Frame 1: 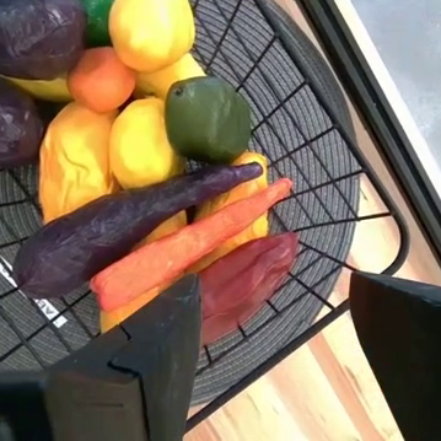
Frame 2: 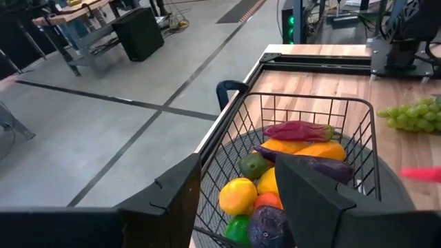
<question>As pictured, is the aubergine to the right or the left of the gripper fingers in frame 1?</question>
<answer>left</answer>
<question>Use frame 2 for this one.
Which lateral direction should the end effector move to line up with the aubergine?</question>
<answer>right</answer>
